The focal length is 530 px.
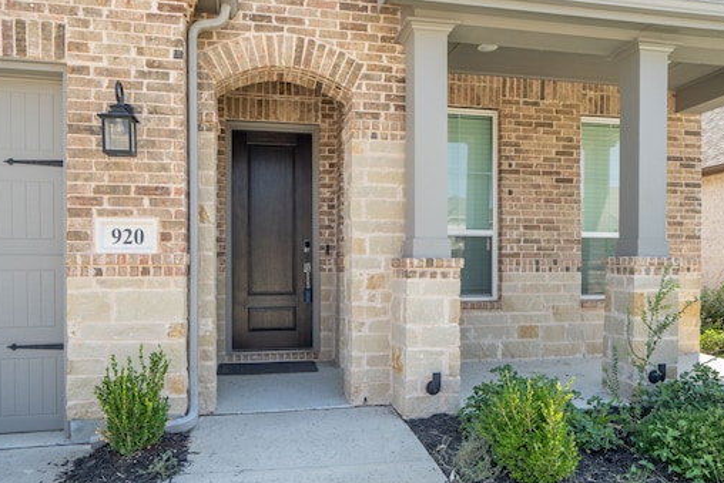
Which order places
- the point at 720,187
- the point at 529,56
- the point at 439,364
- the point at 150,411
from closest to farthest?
1. the point at 150,411
2. the point at 439,364
3. the point at 529,56
4. the point at 720,187

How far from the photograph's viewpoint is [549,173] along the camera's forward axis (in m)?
5.87

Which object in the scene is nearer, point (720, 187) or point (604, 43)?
point (604, 43)

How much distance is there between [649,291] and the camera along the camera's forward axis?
4297mm

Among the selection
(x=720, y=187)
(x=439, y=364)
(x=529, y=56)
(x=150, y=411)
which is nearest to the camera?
(x=150, y=411)

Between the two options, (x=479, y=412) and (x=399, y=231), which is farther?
(x=399, y=231)

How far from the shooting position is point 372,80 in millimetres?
4316

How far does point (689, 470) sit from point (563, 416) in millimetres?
753

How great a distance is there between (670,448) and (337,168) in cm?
383

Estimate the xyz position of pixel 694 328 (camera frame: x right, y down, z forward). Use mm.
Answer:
(3849, 1008, 6106)

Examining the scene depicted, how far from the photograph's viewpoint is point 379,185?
430cm

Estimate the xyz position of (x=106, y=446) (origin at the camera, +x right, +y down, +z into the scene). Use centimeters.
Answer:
(-161, 129, 332)

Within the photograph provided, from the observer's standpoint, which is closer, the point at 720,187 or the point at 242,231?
the point at 242,231

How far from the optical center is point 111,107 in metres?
3.57

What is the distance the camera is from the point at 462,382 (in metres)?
4.88

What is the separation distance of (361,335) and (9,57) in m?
3.09

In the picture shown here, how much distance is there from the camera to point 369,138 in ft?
14.1

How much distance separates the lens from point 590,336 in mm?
5910

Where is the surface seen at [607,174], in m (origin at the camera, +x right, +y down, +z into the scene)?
(2.83, -0.77, 6.17)

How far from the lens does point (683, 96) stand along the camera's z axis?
6176 mm

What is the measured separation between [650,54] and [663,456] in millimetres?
3203

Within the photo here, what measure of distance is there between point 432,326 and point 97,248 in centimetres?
240

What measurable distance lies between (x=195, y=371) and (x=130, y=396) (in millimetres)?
703
